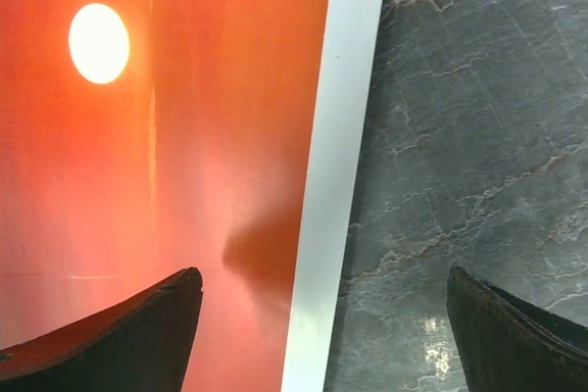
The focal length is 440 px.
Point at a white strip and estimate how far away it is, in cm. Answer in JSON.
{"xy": [310, 366], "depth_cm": 17.3}
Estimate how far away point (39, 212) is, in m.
0.178
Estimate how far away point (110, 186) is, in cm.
16.9
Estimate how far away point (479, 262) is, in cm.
15.5
